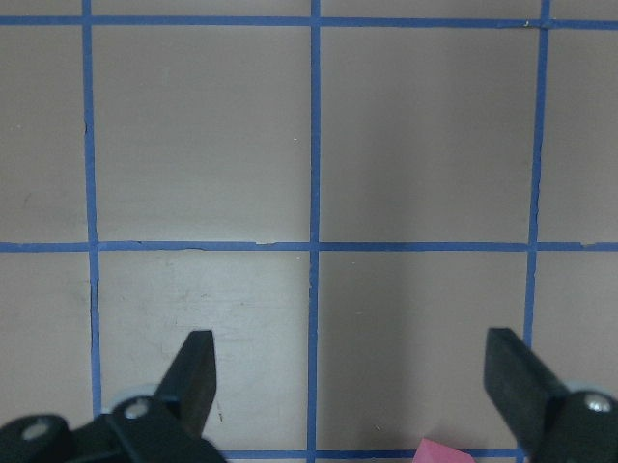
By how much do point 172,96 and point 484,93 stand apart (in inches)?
13.01

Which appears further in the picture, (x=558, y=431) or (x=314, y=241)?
(x=314, y=241)

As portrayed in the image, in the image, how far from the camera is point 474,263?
1.624ft

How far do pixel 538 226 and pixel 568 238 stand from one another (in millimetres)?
37

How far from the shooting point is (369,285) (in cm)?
49.5

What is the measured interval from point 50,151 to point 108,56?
0.118m

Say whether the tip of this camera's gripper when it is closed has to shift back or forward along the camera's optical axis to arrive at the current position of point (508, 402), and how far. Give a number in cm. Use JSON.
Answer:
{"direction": "back", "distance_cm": 3.3}

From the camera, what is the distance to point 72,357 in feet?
1.627

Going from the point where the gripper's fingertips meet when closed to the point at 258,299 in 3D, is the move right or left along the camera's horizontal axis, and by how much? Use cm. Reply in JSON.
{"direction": "left", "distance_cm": 7.6}

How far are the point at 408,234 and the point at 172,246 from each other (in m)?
0.256

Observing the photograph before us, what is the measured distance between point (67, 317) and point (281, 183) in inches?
10.89

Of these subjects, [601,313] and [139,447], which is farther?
[601,313]

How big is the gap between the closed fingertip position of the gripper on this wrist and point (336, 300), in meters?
0.339

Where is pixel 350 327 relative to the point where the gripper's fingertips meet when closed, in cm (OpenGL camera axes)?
(2.5, -6.9, -33.9)

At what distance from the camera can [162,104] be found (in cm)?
47.6

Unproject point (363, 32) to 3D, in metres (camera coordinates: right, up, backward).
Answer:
(0.049, 0.208, -0.473)

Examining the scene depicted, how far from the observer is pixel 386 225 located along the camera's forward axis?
0.490 meters

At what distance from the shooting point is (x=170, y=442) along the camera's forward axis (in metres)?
0.085

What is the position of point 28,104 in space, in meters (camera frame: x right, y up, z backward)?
(-0.303, 0.132, -0.473)

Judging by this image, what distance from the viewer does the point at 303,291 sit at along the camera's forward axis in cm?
49.5

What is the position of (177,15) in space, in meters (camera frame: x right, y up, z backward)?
(-0.145, 0.223, -0.468)

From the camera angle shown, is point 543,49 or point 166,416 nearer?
point 166,416

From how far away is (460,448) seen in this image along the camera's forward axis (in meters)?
0.511

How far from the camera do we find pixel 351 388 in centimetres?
50.4

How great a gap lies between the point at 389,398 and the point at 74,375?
35.0cm
